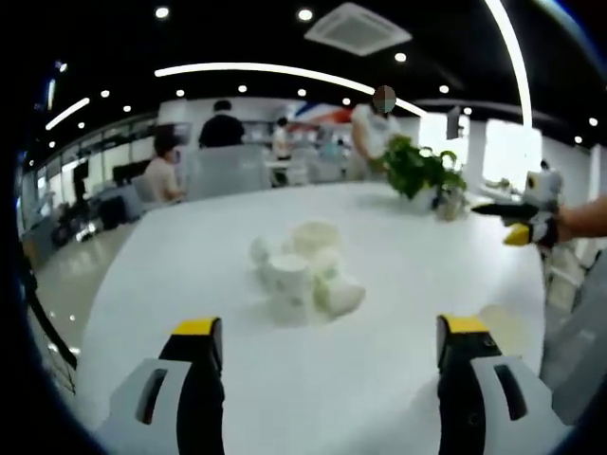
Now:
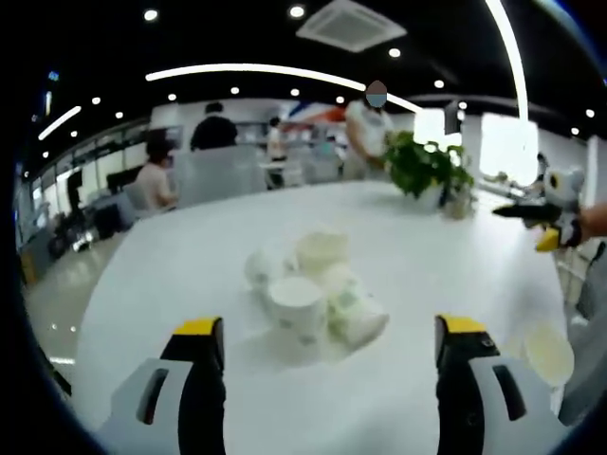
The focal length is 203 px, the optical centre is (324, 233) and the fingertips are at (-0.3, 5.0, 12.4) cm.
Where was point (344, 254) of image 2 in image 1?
[340, 248]
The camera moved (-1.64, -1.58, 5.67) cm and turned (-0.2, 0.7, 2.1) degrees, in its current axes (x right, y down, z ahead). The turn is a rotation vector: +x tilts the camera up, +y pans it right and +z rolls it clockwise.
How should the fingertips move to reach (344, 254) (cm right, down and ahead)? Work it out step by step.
In image 1: (340, 248)
Lens distortion: small
With the camera's turn undone = (340, 248) rotated by (0.2, -0.7, -2.1) degrees = (338, 247)
Disparity in y = 247 - 254 = -7 px, too small to triangulate
Depth by eye ≈ 28.1 cm
Right of the camera ≈ 2.9 cm
Down from the camera ≈ 3.0 cm
From the fingertips = (right, down, depth) - fingertips = (2.9, 3.0, 28.1) - (-0.3, 5.0, 12.4) = (3.2, -2.0, 15.7) cm
Between the fingers? no
